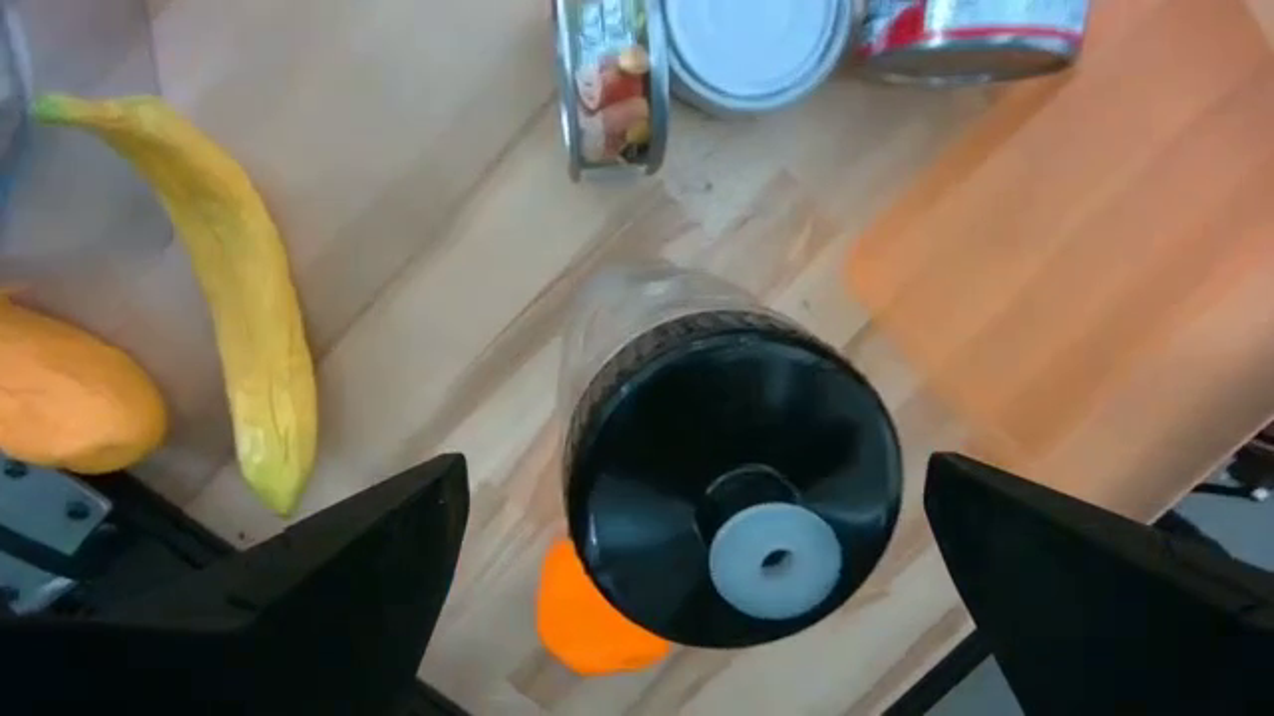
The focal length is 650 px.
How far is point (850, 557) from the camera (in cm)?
12.1
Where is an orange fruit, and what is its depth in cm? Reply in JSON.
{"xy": [72, 388], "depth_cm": 26.1}
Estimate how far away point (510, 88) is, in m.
0.292
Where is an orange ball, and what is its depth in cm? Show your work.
Position in the image: (588, 611)
Edge pixels: (539, 577), (631, 671)
Span in the image = √((631 − 539)² + (671 − 577)²) = 132 px
Real span ≈ 6.1 cm
Depth = focal length × real span / span in the image = 650 × 6.1 / 132 = 30.0 cm
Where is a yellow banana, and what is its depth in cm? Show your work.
Position in the image: (237, 299)
Edge pixels: (116, 99), (316, 447)
Span in the image = √((316 − 116)² + (447 − 99)²) = 401 px
Real span ≈ 15.6 cm
Depth = focal length × real span / span in the image = 650 × 15.6 / 401 = 25.3 cm
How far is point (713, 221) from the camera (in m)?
0.313
